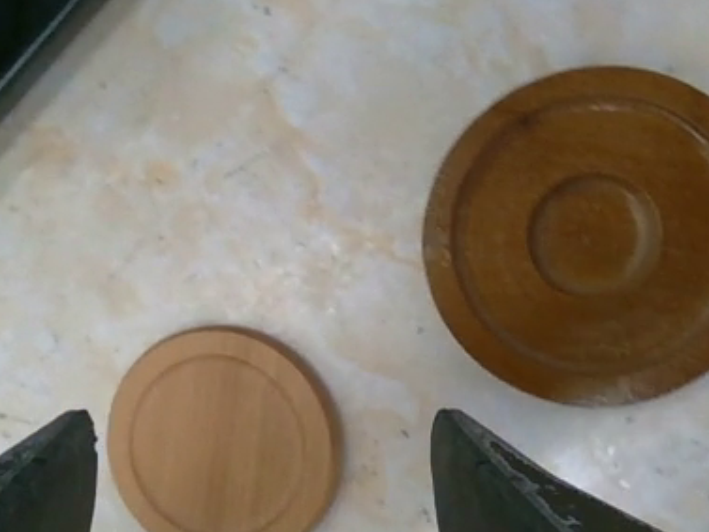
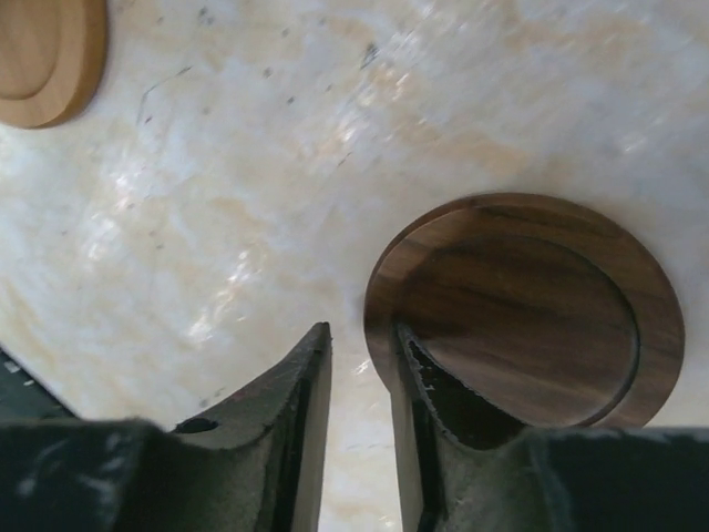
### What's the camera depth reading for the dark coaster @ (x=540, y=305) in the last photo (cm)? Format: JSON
{"result_cm": 13.3}

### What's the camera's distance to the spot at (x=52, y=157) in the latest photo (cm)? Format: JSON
{"result_cm": 18.6}

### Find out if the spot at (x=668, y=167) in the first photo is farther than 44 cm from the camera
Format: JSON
{"result": false}

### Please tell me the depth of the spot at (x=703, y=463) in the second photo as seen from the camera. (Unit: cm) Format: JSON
{"result_cm": 3.1}

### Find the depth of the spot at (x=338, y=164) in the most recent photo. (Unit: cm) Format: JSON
{"result_cm": 14.2}

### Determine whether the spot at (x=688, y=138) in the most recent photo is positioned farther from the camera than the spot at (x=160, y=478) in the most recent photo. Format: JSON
{"result": true}

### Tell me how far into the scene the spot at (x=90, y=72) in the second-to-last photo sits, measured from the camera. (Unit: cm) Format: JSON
{"result_cm": 31.0}

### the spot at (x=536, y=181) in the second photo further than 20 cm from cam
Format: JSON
{"result": false}

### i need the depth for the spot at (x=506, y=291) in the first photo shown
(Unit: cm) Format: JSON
{"result_cm": 27.6}

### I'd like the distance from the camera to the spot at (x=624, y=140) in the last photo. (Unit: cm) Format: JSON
{"result_cm": 11.1}

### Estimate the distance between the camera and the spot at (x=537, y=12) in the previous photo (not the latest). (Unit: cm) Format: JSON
{"result_cm": 28.2}

